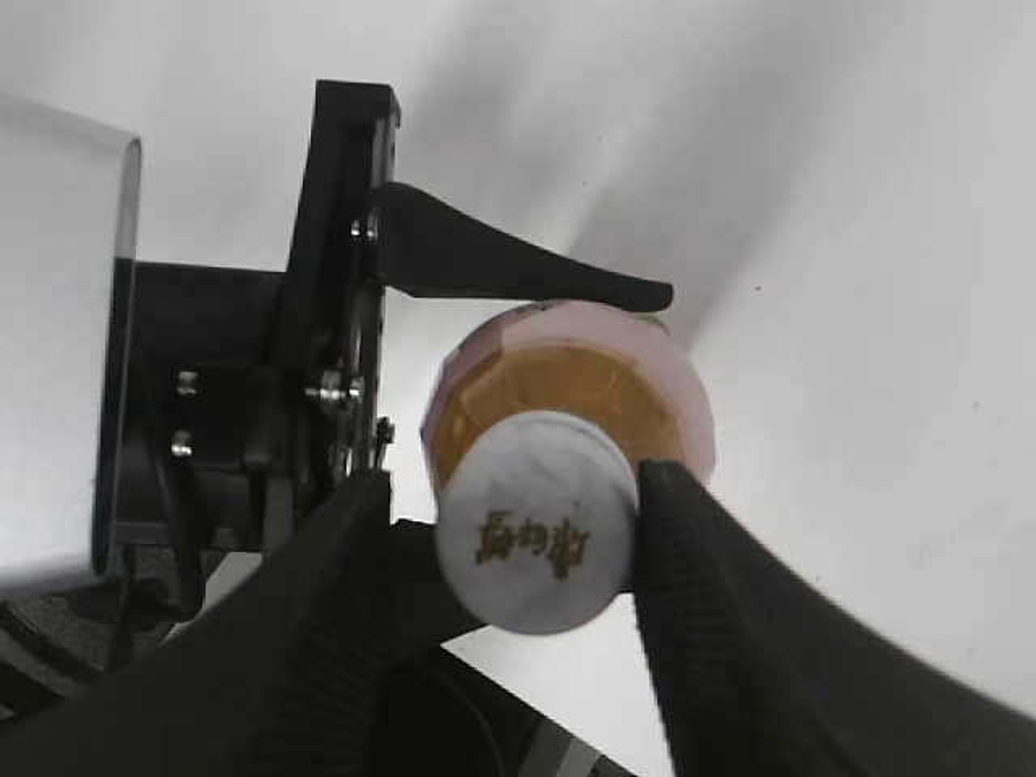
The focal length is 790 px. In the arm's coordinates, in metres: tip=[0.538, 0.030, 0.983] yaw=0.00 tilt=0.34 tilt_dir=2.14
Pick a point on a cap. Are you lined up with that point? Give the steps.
Cap: at (536, 546)
Spot straight below the gripper: (513, 526)
Gap right in the image ≈ 0.005 m
Gap up in the image ≈ 0.002 m
Image right, in the arm's axes = (cos(yaw), sin(yaw)) = (cos(0.00), sin(0.00)) = (1.000, 0.000)
Image up, in the arm's axes = (-sin(yaw), cos(yaw)) = (0.000, 1.000)
Move = gap right × image right + gap up × image up = 0.005 × (1.000, 0.000) + 0.002 × (0.000, 1.000) = (0.005, 0.002) m
New position = tip + move = (0.538, 0.030) + (0.005, 0.002) = (0.543, 0.032) m
Length of the move = √(0.005² + 0.002²) = 0.005 m
Lined up (within 0.02 m)? 0.005 < 0.02, so yes
